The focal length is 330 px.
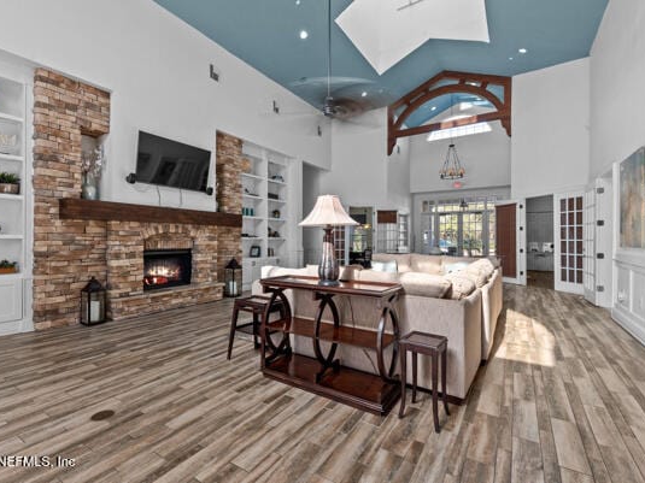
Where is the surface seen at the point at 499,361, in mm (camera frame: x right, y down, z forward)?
(1612, 1104, 3104)

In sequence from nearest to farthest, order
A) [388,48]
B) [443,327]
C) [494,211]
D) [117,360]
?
1. [443,327]
2. [117,360]
3. [388,48]
4. [494,211]

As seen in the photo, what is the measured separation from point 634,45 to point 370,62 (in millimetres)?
4316

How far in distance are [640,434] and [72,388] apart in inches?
145

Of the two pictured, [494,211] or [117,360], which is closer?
[117,360]

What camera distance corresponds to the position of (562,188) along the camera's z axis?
7.08 metres

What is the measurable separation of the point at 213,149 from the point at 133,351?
3923 mm

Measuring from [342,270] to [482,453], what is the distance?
156cm

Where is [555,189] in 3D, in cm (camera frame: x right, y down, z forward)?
(490, -110, 723)

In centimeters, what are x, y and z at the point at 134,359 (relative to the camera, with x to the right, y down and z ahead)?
(-172, 108, 295)

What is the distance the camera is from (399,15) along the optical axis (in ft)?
20.4

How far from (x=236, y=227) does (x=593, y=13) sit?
7024mm

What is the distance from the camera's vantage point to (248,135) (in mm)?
6829

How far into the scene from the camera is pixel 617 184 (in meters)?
4.68

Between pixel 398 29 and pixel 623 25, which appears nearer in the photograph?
pixel 623 25

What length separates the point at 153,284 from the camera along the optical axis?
5.12 meters

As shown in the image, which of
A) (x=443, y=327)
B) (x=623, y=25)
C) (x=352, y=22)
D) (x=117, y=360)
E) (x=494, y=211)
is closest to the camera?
(x=443, y=327)

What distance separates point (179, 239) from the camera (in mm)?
5437

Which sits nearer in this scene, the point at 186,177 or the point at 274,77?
the point at 186,177

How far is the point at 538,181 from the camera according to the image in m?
7.53

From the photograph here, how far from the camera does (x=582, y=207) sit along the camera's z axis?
6.60 metres

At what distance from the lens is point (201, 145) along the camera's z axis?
5.75 metres

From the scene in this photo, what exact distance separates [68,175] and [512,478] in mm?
5187
